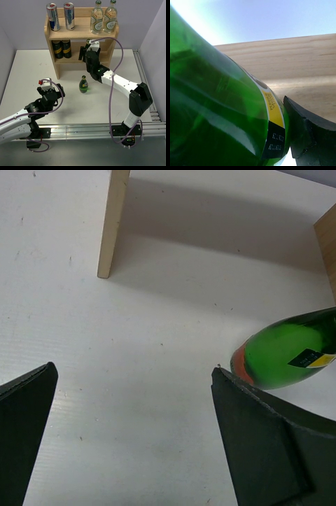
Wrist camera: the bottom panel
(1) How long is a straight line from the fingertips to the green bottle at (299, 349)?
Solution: 0.180 m.
